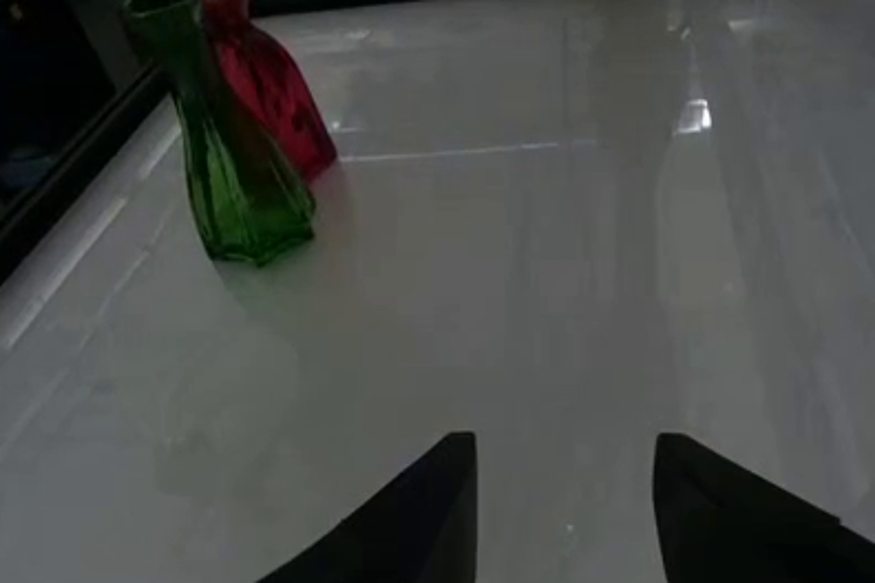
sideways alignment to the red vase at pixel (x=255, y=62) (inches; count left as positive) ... 5.7
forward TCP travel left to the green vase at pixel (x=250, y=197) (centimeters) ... 27.5
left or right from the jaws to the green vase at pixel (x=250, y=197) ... left
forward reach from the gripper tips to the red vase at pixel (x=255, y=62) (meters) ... 0.308
